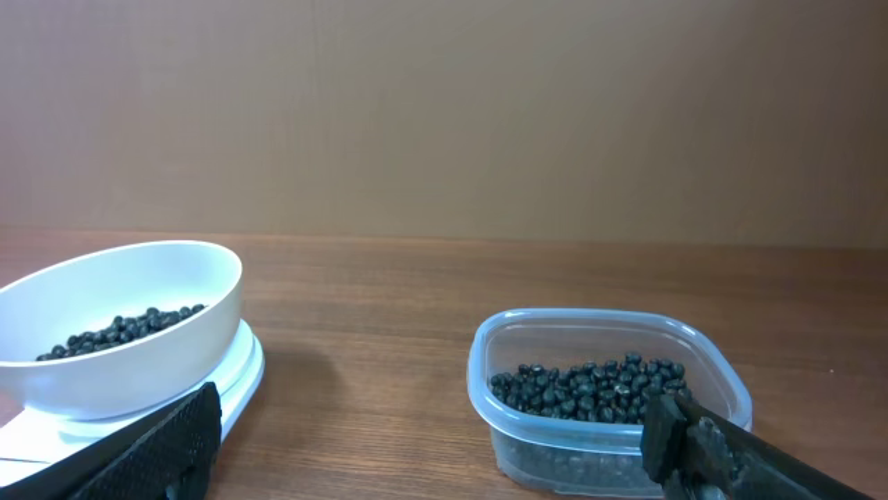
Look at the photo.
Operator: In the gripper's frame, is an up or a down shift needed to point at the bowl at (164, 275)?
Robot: down
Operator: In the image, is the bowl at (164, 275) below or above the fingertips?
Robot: above
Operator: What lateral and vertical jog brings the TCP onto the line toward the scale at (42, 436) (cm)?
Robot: 26.5 cm to the left, 16.6 cm down
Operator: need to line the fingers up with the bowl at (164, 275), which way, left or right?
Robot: left
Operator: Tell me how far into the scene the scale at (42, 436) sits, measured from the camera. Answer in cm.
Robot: 29.7 cm
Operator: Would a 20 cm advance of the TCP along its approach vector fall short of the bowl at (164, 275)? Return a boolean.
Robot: true
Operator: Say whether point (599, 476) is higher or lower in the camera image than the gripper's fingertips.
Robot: lower
